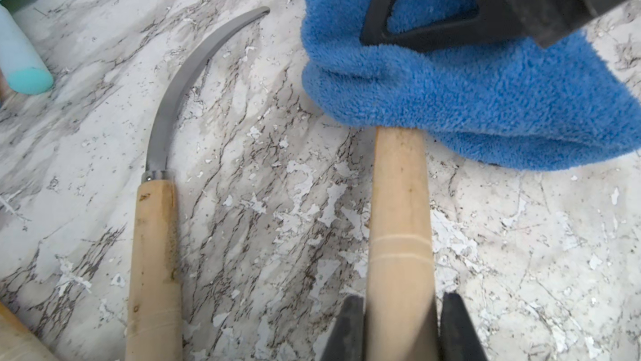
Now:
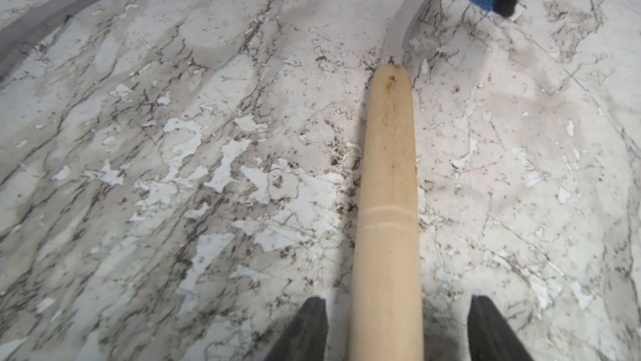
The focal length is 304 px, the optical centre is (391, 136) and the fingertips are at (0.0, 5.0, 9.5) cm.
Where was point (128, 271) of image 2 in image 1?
[278, 278]
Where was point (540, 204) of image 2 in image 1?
[573, 267]
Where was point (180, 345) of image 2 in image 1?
[314, 333]
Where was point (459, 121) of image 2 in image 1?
[512, 181]
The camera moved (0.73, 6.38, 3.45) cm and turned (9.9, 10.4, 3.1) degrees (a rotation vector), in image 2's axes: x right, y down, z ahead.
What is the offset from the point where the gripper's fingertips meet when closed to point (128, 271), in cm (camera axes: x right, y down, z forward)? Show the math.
Match in image 1: (278, 278)
Lens distortion: small
With the camera's turn undone = (278, 278) rotated by (-9.9, -10.4, -3.1) degrees = (203, 376)
Shift in y = 376 − 271 = 105 px
Pixels from centre = 376 − 136 = 240 px
Depth = (focal length × move down − pixels from centre × move ahead) ÷ shift = (304 × 6.38 − 240 × 3.45) ÷ 105 = (1939.52 − 828) ÷ 105 = 1111.52 ÷ 105 = 10.6 cm
Right of the camera ≈ -9.2 cm
Down from the camera ≈ 4.4 cm
From the fingertips = (right, down, depth) − fingertips = (-9.2, 4.4, 10.6) − (0.0, 5.0, 9.5) = (-9.2, -0.6, 1.1) cm
Between the fingers? no
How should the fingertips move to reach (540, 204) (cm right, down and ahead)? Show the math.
Match in image 1: (573, 267)
Lens distortion: small
With the camera's turn undone = (573, 267) rotated by (-9.9, -10.4, -3.1) degrees = (525, 310)
Shift in y = 310 − 204 = 106 px
Pixels from centre = 310 − 136 = 174 px
Depth = (focal length × move down − pixels from centre × move ahead) ÷ shift = (304 × 6.38 − 174 × 3.45) ÷ 106 = (1939.52 − 600.3) ÷ 106 = 1339.22 ÷ 106 = 12.6 cm
Right of the camera ≈ 6.2 cm
Down from the camera ≈ 2.6 cm
From the fingertips = (right, down, depth) − fingertips = (6.2, 2.6, 12.6) − (0.0, 5.0, 9.5) = (6.2, -2.4, 3.1) cm
Between the fingers? no
